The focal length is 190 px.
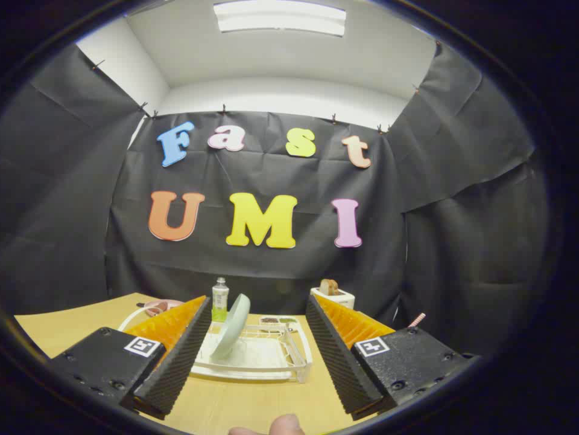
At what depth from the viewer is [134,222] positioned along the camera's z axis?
2.661 feet

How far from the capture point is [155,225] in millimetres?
844

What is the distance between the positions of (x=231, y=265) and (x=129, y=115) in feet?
4.43

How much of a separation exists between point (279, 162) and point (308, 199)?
11.32 inches

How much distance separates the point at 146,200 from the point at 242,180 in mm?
570

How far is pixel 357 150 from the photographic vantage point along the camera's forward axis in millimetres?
1146

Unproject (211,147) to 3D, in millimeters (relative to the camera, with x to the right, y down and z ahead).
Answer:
(-441, -477, 1010)

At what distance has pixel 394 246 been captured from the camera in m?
0.99

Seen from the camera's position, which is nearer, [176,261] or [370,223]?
[176,261]

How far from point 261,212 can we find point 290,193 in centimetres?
19.2

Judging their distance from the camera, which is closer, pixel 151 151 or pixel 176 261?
pixel 176 261

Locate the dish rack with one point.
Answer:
(287, 362)

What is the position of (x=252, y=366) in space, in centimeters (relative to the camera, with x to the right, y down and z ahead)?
(-6.9, 40.2, 31.6)

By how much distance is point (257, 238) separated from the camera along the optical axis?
0.94 metres

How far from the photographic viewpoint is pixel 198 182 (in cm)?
95.1

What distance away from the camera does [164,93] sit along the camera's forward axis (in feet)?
3.94

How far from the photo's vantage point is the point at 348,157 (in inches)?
44.27
